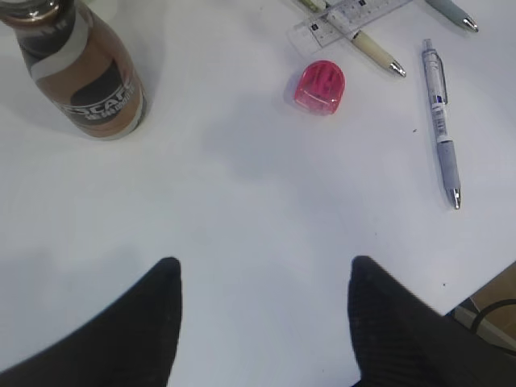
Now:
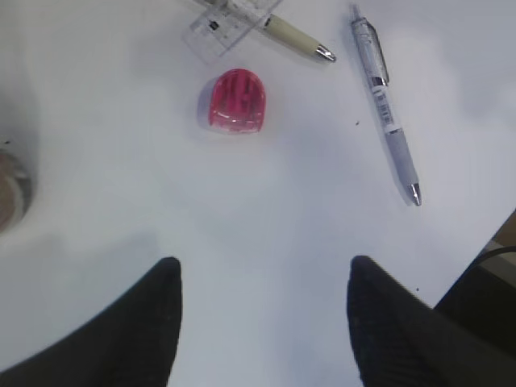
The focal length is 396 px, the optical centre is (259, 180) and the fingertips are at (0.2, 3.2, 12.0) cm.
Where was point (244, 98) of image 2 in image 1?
[327, 85]
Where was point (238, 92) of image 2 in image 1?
[323, 78]
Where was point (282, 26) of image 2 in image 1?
[367, 41]
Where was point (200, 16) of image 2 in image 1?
[304, 20]
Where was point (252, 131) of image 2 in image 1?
[327, 113]
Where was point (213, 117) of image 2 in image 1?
[298, 94]
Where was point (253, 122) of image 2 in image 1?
[330, 105]
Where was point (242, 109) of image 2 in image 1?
[323, 92]
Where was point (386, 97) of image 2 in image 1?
[443, 113]
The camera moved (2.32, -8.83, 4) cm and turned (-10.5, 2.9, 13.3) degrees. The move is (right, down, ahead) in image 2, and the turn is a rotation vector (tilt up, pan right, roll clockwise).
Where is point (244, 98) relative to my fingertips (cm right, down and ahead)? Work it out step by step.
Same point in image 1: (327, 85)
Lens distortion: small
Without the rotation = (327, 85) rotated by (10.5, -2.9, -13.3) degrees = (277, -7)
Parallax in y = -7 - 98 = -105 px
Pixels from centre = -7 - 180 = -187 px
Depth = (focal length * move down - pixels from centre * move ahead) / parallax = (396 * (-8.83) - (-187) * 4) / (-105) = (-3496.68 - (-748)) / (-105) = -2748.68 / (-105) = 26.2 cm
Right of the camera = (x - centre x) * depth / focal length = (244 - 259) * 26.2 / 396 = -1.0 cm
Down from the camera = (y - centre y) * depth / focal length = (98 - 180) * 26.2 / 396 = -5.4 cm
Offset = (right, down, depth) - fingertips = (-1.0, -5.4, 26.2) - (0.2, 3.2, 12.0) = (-1.2, -8.6, 14.2) cm
Between the fingers? no
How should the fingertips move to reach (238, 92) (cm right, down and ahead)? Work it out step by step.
Same point in image 1: (323, 78)
Lens distortion: small
Without the rotation = (323, 78) rotated by (10.5, -2.9, -13.3) degrees = (271, -14)
Parallax in y = -14 - 92 = -106 px
Pixels from centre = -14 - 180 = -194 px
Depth = (focal length * move down - pixels from centre * move ahead) / parallax = (396 * (-8.83) - (-194) * 4) / (-106) = (-3496.68 - (-776)) / (-106) = -2720.68 / (-106) = 25.7 cm
Right of the camera = (x - centre x) * depth / focal length = (238 - 259) * 25.7 / 396 = -1.4 cm
Down from the camera = (y - centre y) * depth / focal length = (92 - 180) * 25.7 / 396 = -5.7 cm
Offset = (right, down, depth) - fingertips = (-1.4, -5.7, 25.7) - (0.2, 3.2, 12.0) = (-1.6, -8.9, 13.7) cm
Between the fingers? no
